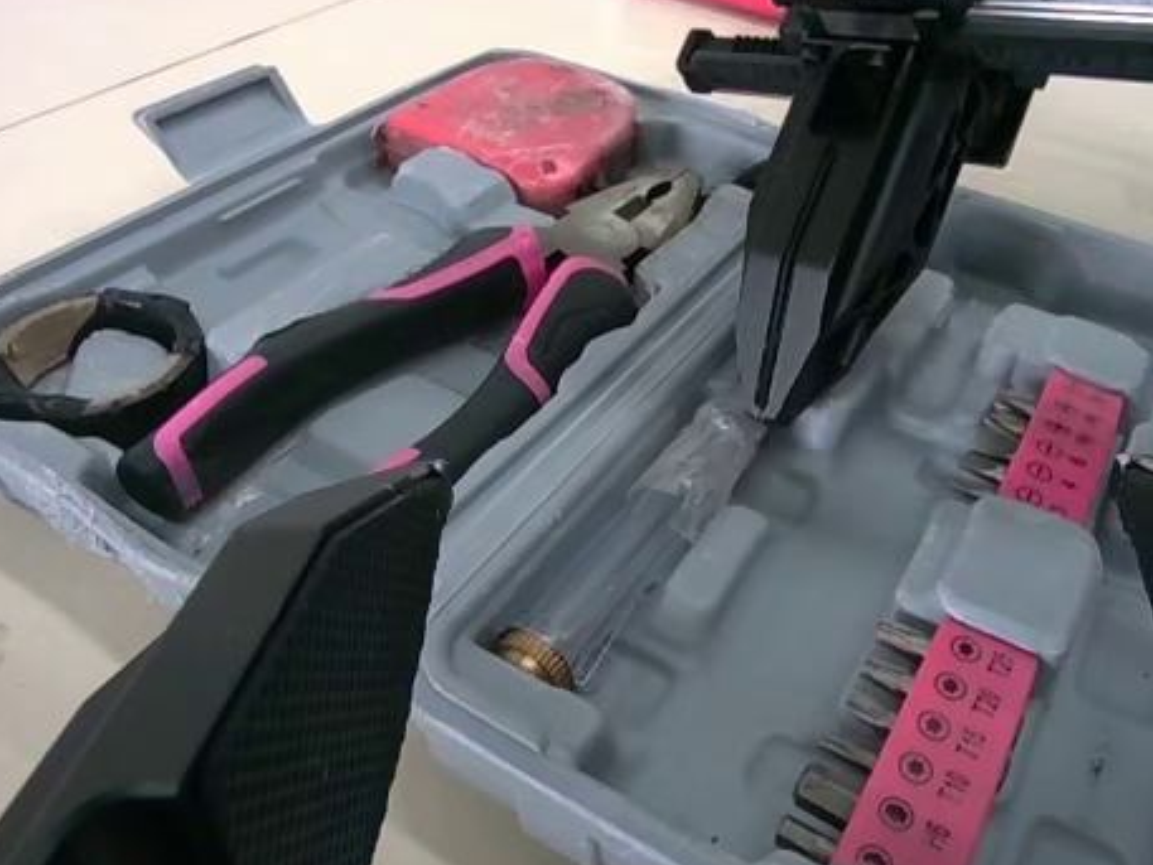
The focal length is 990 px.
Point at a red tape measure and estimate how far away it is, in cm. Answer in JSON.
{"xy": [510, 124], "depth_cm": 28.2}
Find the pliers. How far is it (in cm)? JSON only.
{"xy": [369, 366], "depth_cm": 20.8}
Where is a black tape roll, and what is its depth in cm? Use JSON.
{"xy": [79, 346], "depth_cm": 21.0}
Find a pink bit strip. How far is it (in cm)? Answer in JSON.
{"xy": [965, 677], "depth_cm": 15.3}
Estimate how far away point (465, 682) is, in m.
0.146
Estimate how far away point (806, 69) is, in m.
0.196
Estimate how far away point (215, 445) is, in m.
0.182
